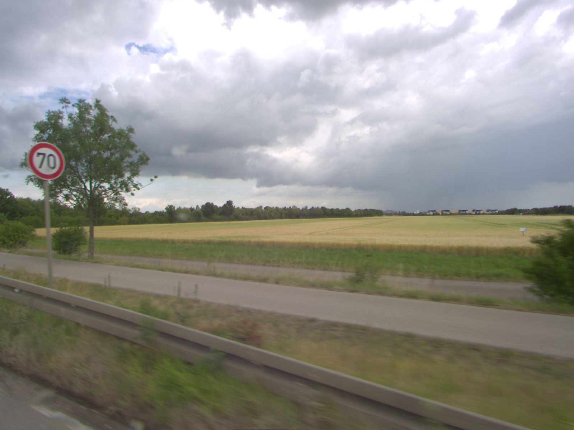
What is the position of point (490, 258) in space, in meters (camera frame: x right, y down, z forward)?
(9.54, 2.00, 17.20)

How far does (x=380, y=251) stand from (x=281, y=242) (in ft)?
22.8

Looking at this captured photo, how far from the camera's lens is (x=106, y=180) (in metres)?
13.5

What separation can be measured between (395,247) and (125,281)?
15521mm

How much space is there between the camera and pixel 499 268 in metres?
15.0

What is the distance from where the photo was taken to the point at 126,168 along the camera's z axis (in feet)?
45.7

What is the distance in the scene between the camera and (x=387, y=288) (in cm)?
869

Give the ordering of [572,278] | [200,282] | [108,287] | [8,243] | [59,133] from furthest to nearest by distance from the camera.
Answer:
[8,243]
[59,133]
[200,282]
[108,287]
[572,278]

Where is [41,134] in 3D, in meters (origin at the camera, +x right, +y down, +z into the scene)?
(-9.37, -2.94, 12.93)

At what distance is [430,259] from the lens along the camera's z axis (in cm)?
1711

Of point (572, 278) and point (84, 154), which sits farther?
point (84, 154)

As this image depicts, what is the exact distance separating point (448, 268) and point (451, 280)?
1844 millimetres

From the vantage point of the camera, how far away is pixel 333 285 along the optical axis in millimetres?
8766

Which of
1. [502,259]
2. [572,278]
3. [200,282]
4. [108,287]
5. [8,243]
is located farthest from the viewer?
[8,243]

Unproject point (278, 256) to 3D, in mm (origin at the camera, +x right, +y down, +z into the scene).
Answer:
(-451, 2161, 19106)

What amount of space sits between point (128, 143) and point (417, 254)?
1486 cm

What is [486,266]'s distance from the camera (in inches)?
602

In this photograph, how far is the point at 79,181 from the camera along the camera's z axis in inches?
515

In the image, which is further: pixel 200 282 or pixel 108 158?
pixel 108 158

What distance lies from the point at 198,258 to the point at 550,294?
15545mm

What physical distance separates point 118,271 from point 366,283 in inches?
295

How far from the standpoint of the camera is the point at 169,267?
11.9 metres

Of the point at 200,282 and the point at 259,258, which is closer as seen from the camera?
the point at 200,282
